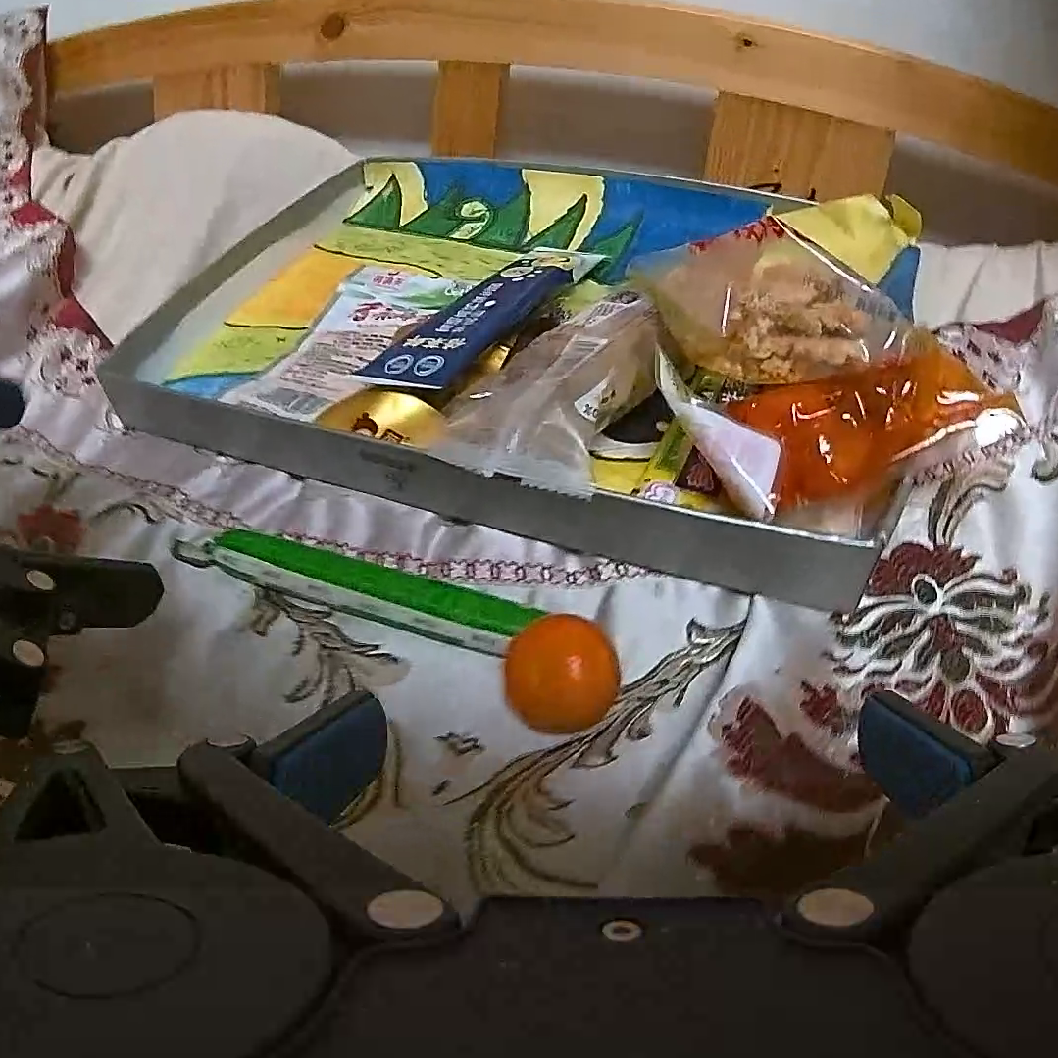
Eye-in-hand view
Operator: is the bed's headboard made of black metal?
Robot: no, the headboard is light-coloured wood.
Operator: Using depth, how far is the orange bag at pixel (x=850, y=425) from the cream pillow at pixel (x=202, y=187)? Answer in cm.
Robot: About 43.4 cm.
Operator: how wide the orange fruit at pixel (x=562, y=672) is? Answer in cm.
Robot: Best guess: 3.3 cm.
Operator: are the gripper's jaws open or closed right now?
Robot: they're open, with the two blue pads spread well apart.
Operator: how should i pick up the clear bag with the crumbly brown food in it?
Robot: grip it gently by the loose plastic so the food inside doesn't get crushed.
